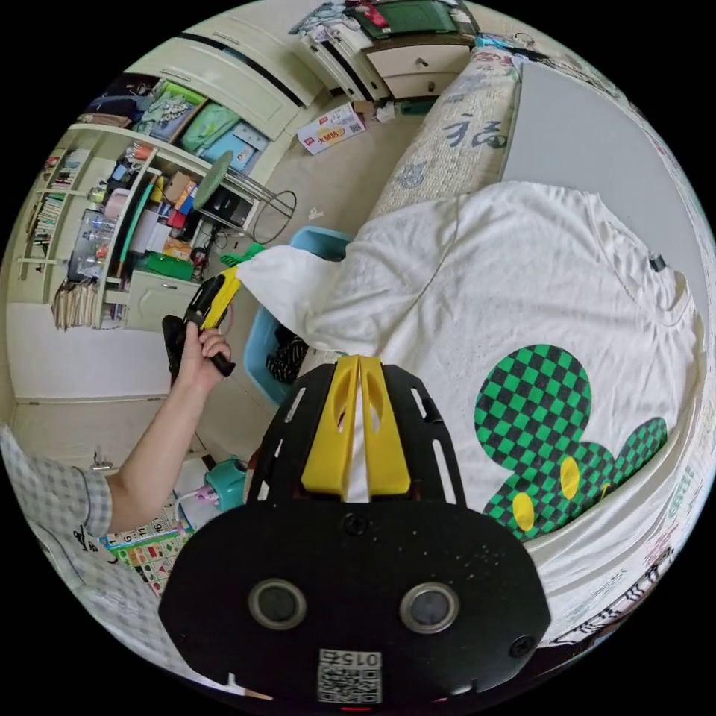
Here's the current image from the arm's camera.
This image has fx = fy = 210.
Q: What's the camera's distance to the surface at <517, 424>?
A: It's about 208 millimetres away.
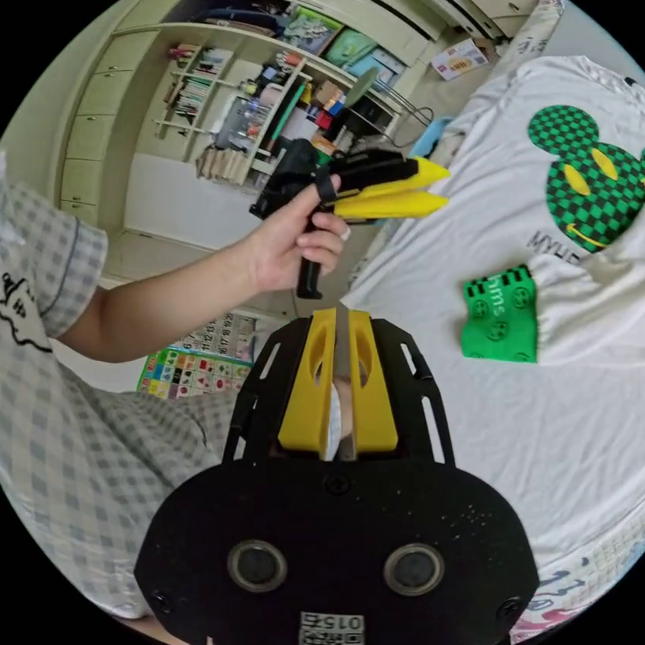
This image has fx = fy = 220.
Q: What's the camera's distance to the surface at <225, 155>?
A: It's about 1405 millimetres away.
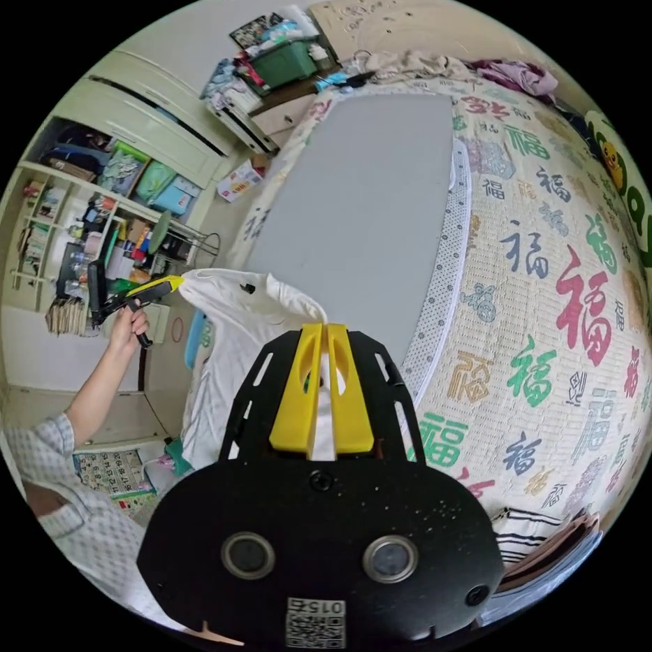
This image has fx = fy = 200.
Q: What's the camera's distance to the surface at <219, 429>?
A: It's about 492 millimetres away.
